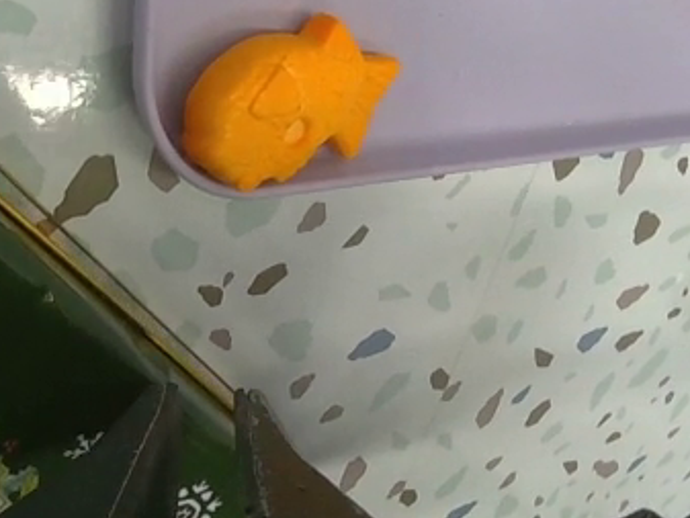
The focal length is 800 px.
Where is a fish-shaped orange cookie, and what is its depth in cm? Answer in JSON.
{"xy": [283, 93], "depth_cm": 18.2}
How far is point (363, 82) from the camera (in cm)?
20.2
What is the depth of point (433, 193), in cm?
25.7
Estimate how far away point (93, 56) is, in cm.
17.9
